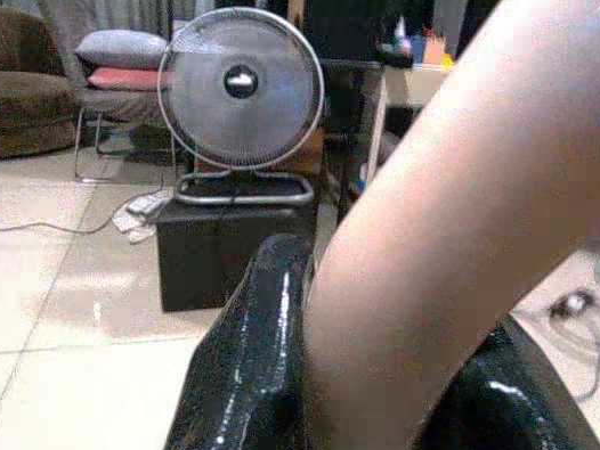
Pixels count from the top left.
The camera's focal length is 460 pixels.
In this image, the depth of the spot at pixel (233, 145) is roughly one hundred fourteen centimetres.
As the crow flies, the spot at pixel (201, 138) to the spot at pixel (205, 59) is nineteen centimetres.
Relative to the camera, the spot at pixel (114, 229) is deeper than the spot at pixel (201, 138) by thirty-eight centimetres.
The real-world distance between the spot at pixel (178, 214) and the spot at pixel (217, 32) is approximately forty-six centimetres.
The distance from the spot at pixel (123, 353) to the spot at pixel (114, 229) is fifty-seven centimetres.
